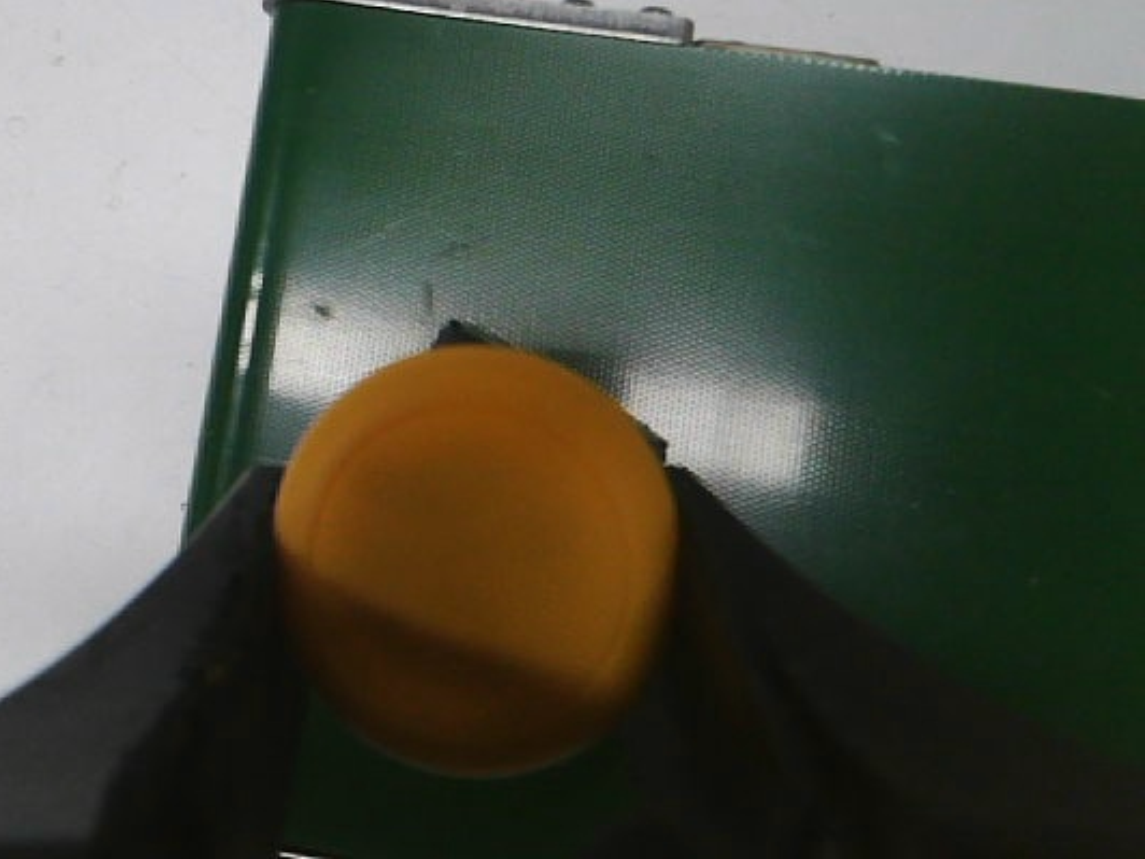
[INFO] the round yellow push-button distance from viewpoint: 10.1 cm
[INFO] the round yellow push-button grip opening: 3.8 cm
